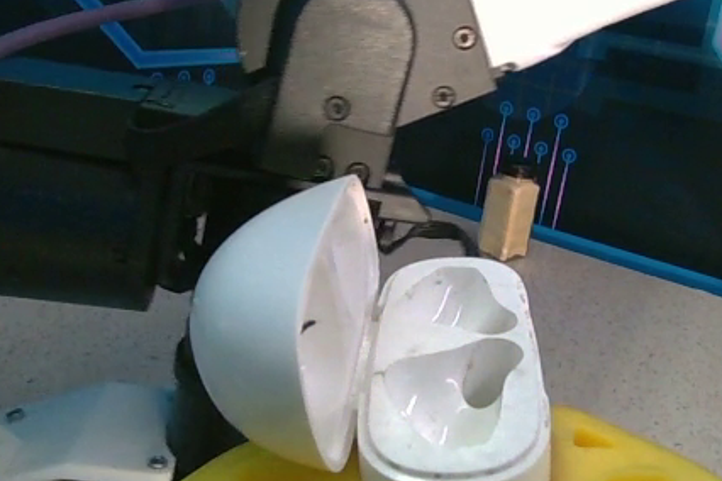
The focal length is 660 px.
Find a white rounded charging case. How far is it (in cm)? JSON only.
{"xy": [427, 368], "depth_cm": 7.3}
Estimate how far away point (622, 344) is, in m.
0.56
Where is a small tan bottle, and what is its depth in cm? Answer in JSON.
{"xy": [514, 190], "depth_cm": 66.2}
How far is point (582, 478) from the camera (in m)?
0.07
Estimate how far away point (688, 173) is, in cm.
75.3
